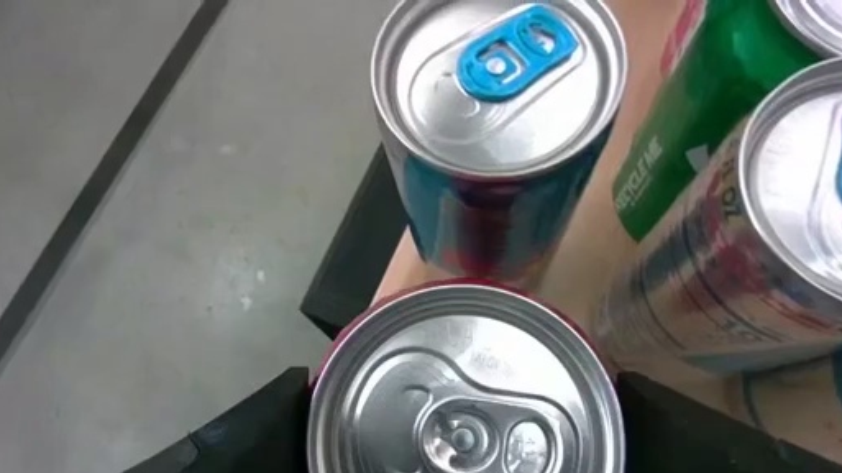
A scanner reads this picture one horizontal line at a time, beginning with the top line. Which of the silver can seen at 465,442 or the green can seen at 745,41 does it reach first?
The green can
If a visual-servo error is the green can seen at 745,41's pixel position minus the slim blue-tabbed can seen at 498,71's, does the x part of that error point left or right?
Right
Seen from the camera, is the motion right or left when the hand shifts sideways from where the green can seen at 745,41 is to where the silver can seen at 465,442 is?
Left
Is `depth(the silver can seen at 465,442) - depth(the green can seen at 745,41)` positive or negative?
Negative
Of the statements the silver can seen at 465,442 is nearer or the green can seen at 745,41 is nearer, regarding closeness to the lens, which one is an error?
The green can is nearer
